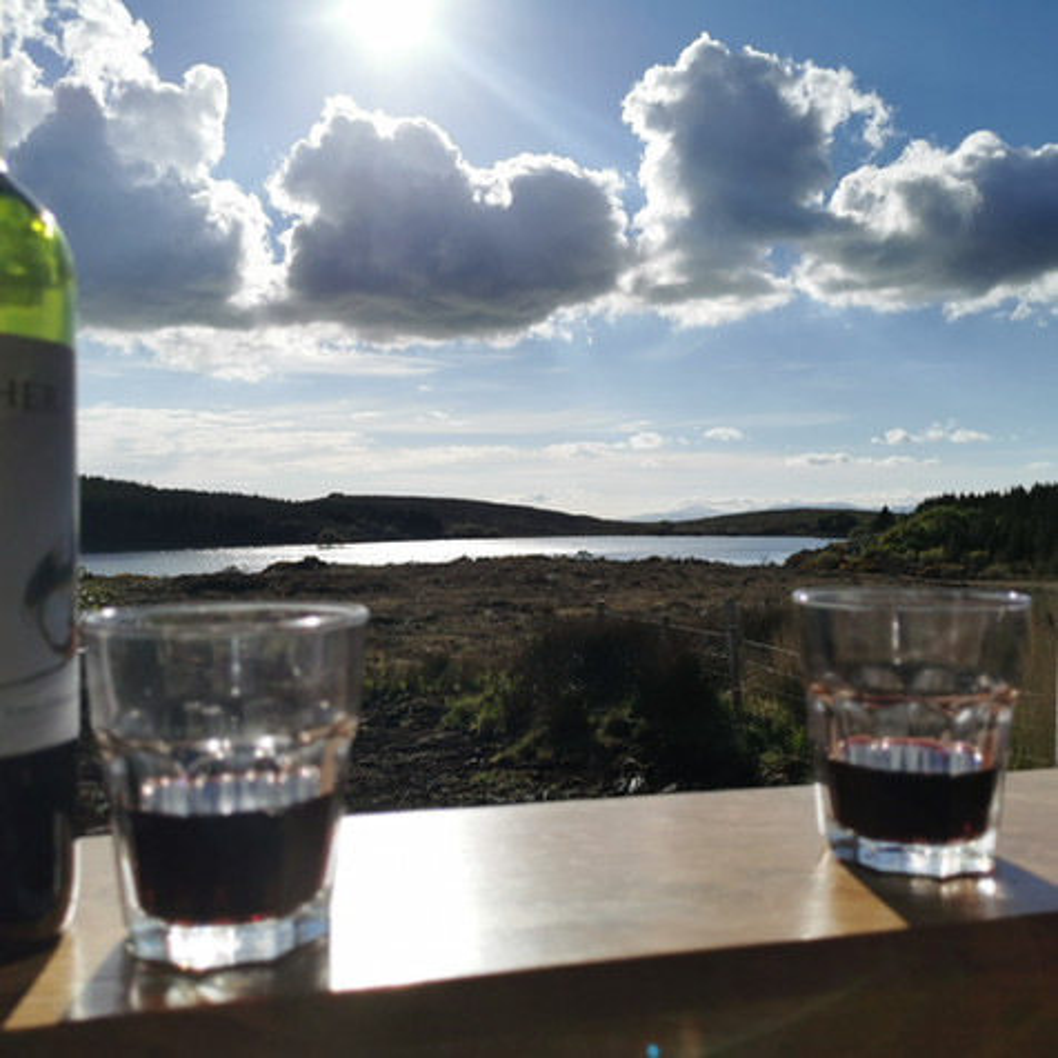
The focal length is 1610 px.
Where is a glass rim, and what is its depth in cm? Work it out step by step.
Location: (223, 619)
Edges: (83, 623), (370, 614)
Apparent size = √((370 - 83)² + (623 - 614)²) = 287 px
True size ≈ 8.0 cm
Depth = focal length · true size / apparent size = 1610 · 8.0 / 287 = 44.9 cm
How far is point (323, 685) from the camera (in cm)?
44.9
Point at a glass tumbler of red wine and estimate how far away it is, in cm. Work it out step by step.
Location: (223, 767)
Edges: (218, 967), (232, 603)
Apparent size = √((232 - 218)² + (967 - 603)²) = 364 px
True size ≈ 10.1 cm
Depth = focal length · true size / apparent size = 1610 · 10.1 / 364 = 44.7 cm
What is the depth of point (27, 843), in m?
0.447
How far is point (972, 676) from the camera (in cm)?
45.9
